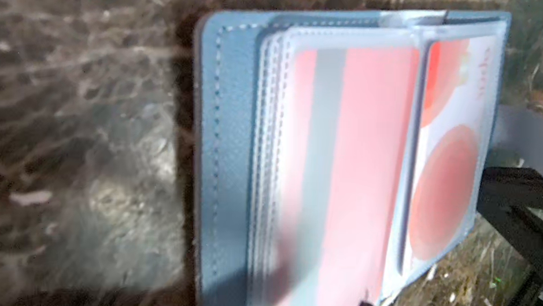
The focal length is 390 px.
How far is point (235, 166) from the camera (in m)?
0.087
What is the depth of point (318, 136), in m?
0.099
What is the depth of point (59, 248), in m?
0.074
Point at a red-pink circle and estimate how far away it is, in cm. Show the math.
Position in the image: (446, 188)
Endpoints: (419, 258), (468, 127)
Apparent span = sqrt((468 - 419)**2 + (258 - 127)**2) = 140 px
Actual span ~ 5.3 cm
Depth = focal length * actual span / apparent span = 390 * 5.3 / 140 = 14.8 cm
